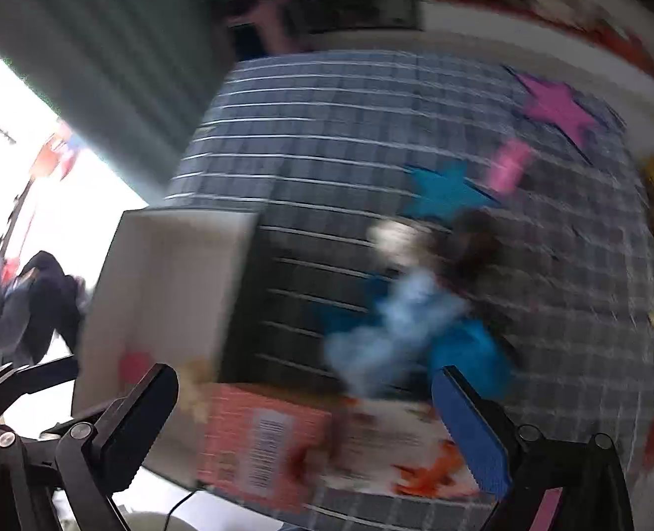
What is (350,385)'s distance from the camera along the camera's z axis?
0.257 metres

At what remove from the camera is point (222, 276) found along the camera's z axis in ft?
1.232

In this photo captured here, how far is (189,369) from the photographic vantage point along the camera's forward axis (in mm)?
302

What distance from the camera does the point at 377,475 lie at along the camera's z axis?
8.61 inches

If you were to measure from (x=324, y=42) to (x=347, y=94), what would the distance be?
1.293m

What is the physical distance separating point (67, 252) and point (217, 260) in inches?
60.80

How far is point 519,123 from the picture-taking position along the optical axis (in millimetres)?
384

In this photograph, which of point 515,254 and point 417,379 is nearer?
point 417,379

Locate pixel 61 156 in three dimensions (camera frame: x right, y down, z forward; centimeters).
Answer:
(-188.7, -82.7, 148.3)

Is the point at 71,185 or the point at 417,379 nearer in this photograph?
the point at 417,379

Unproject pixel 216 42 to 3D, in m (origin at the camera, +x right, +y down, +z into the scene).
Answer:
(-0.487, -1.045, 1.074)

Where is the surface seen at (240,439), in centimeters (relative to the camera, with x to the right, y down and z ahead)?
(-5.5, 11.4, 17.1)

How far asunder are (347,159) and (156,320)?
348 millimetres

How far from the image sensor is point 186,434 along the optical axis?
310 millimetres

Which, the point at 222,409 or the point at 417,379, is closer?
the point at 222,409

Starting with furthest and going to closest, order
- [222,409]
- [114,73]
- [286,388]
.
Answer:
[114,73] > [286,388] > [222,409]

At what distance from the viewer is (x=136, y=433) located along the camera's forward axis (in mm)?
68

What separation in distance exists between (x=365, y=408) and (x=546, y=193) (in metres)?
0.368

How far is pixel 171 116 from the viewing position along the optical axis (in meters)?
0.947

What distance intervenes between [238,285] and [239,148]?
27.9 centimetres

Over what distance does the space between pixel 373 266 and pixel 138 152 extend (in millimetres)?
918

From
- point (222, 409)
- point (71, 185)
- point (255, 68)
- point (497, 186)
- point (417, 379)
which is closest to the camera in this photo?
point (222, 409)

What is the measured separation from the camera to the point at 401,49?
4.104ft
